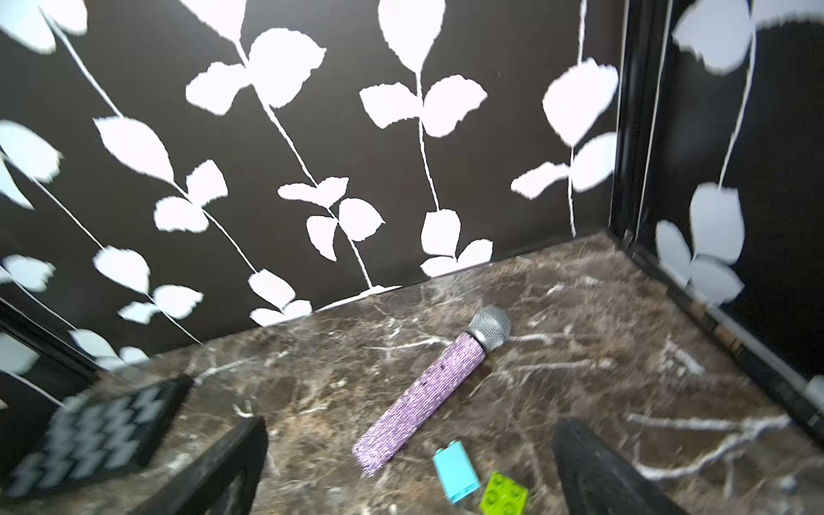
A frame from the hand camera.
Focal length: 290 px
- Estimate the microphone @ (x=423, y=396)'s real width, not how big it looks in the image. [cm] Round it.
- Something like 4 cm.
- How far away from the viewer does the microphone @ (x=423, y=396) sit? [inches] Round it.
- Depth: 13 in.
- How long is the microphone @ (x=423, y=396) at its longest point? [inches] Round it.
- 9 in, roughly.
